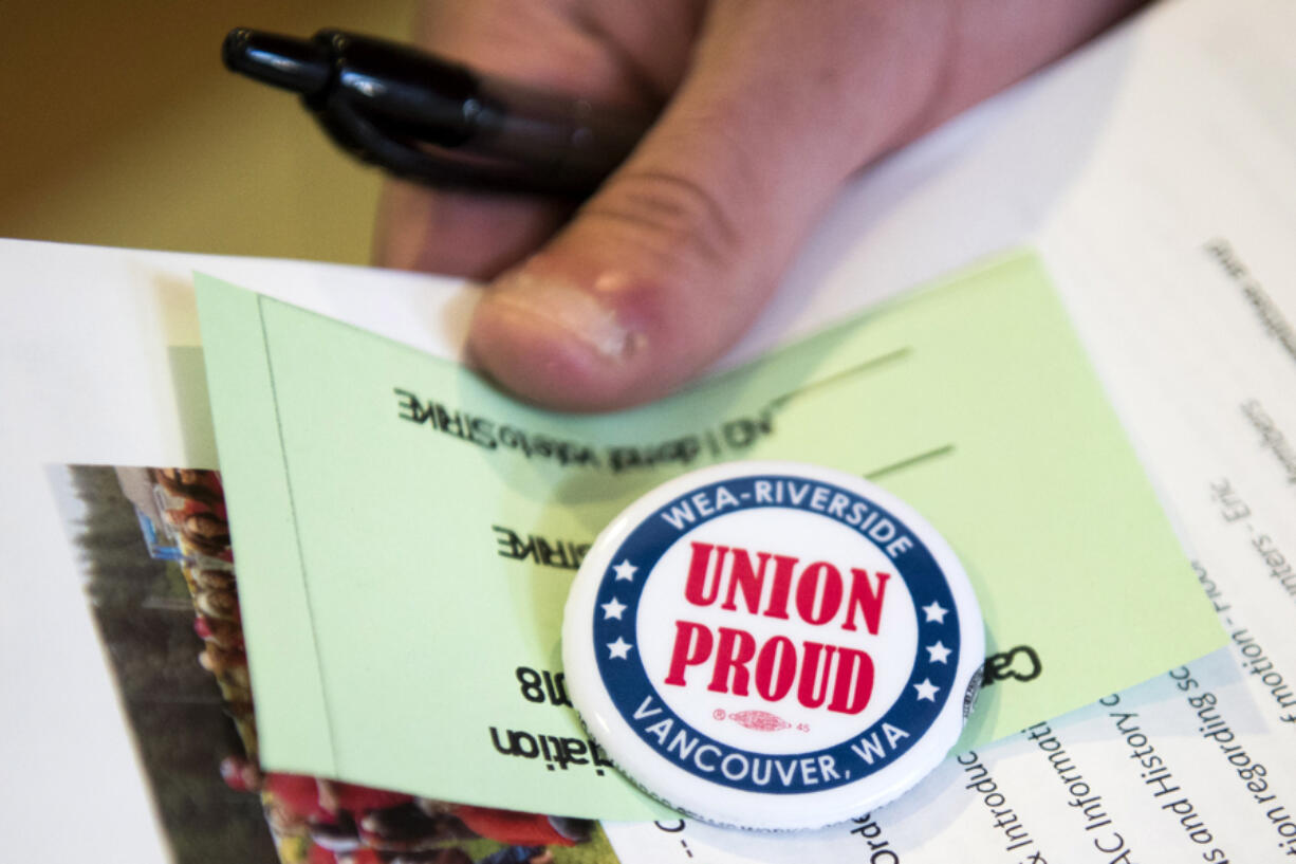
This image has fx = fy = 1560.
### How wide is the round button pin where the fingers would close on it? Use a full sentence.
To fit around the round button pin, the fingers should spread 54 mm.

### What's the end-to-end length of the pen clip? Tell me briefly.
The length of the pen clip is about 43 mm.

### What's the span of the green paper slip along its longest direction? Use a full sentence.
The true length of the green paper slip, not its pixel size, is 121 mm.

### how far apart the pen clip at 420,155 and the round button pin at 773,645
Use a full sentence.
The straight-line distance between the pen clip at 420,155 and the round button pin at 773,645 is 98 mm.

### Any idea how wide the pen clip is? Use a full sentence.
The span of the pen clip from edge to edge is 6 mm.

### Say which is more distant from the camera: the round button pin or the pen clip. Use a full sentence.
Comparing how far the round button pin and the pen clip are from the camera, the farther is the pen clip.

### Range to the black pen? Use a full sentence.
Looking through the camera, the black pen is about 233 mm away.

